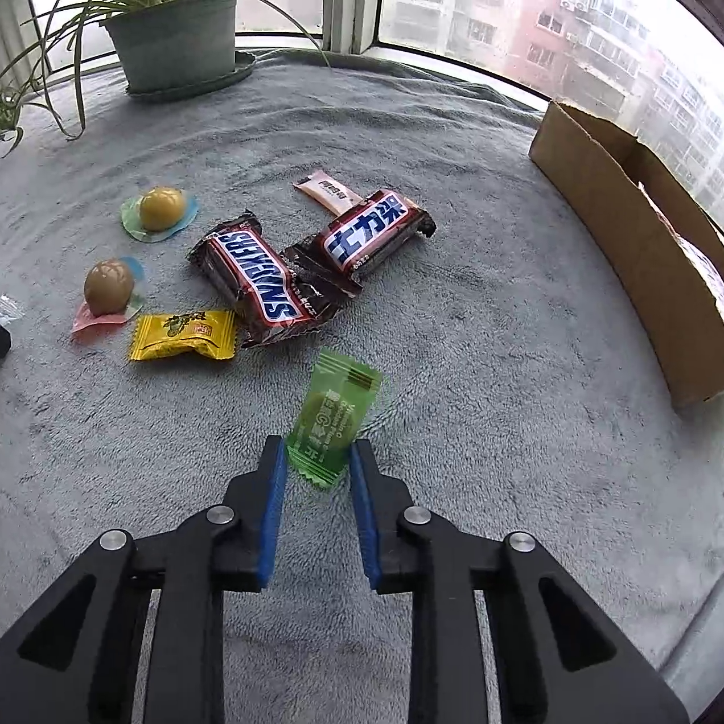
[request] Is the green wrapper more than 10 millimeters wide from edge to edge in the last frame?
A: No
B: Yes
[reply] B
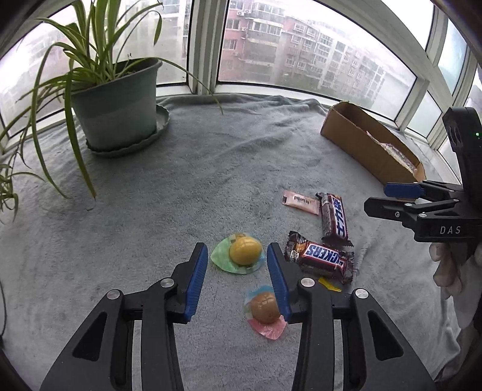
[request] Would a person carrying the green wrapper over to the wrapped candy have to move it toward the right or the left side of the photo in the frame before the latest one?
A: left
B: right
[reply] A
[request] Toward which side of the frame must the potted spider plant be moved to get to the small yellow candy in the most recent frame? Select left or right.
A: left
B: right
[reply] B
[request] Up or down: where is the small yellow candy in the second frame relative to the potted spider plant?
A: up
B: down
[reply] B
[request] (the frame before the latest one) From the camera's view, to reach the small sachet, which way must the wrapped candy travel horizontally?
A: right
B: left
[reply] A
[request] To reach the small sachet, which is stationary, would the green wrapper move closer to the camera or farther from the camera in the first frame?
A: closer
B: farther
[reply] B
